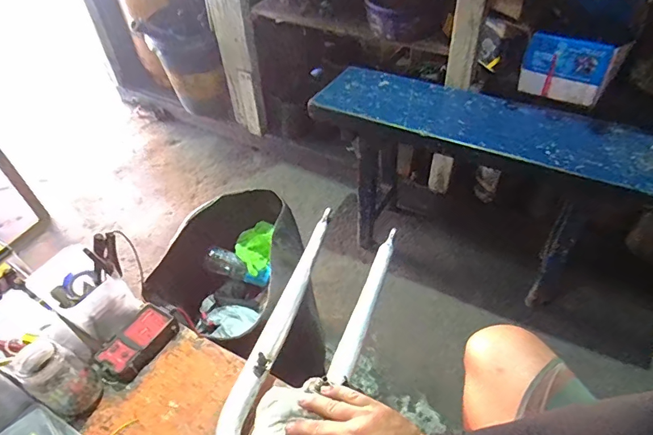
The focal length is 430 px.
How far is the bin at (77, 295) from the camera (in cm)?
64.1
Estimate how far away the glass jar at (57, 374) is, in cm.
54.7
